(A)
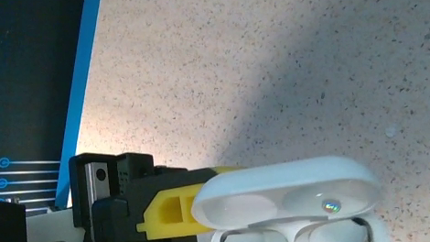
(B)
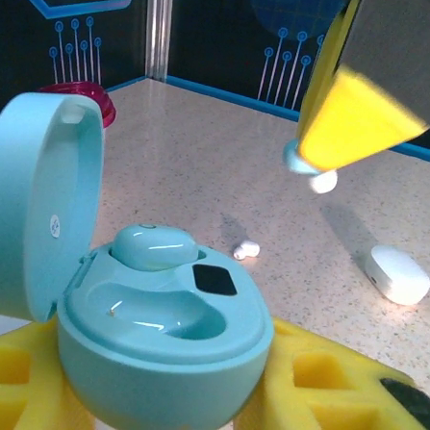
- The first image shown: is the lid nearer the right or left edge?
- right
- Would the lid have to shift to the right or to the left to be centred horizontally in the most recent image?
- right
